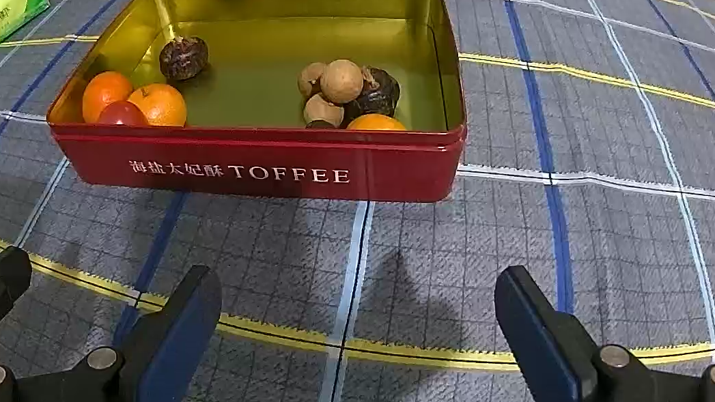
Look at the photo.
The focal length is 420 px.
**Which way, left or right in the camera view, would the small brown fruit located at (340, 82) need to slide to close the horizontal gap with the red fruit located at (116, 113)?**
left

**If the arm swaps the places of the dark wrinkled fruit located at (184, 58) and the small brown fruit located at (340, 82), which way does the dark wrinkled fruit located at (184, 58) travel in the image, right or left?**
right

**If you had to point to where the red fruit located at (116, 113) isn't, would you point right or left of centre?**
right

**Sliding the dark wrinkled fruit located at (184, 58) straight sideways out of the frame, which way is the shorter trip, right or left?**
left

